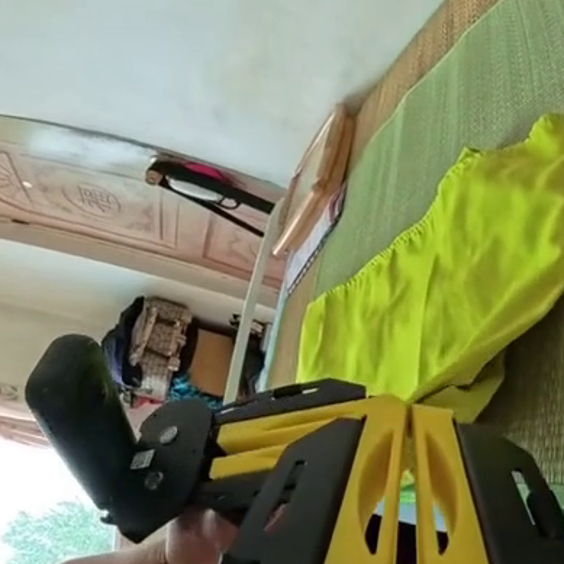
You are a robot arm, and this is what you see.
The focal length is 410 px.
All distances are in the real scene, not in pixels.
The spot at pixel (x=184, y=84) and the spot at pixel (x=235, y=192) sit about 0.5 meters from each other.
A string stretched from the spot at pixel (x=440, y=370) to the spot at pixel (x=166, y=342) would measure 2.8 meters.
The z-distance from the camera to the spot at pixel (x=405, y=115) is 0.9 meters.
The spot at pixel (x=440, y=370) sits 0.4 meters from the camera.
By my estimate, the spot at pixel (x=115, y=344) is 2.9 meters from the camera.
